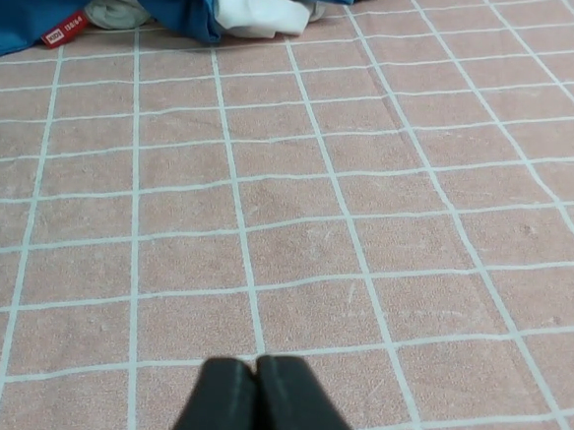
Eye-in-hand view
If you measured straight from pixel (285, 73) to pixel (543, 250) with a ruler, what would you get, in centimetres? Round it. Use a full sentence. The direct distance between pixel (285, 73) and pixel (543, 250) works out to 21cm.
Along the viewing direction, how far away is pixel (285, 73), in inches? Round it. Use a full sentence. Pixel (285, 73) is at a depth of 21in.
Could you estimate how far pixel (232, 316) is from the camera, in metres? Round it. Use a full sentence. Pixel (232, 316) lies at roughly 0.36m from the camera.
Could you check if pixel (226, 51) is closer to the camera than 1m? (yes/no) yes
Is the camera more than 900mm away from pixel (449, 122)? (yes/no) no
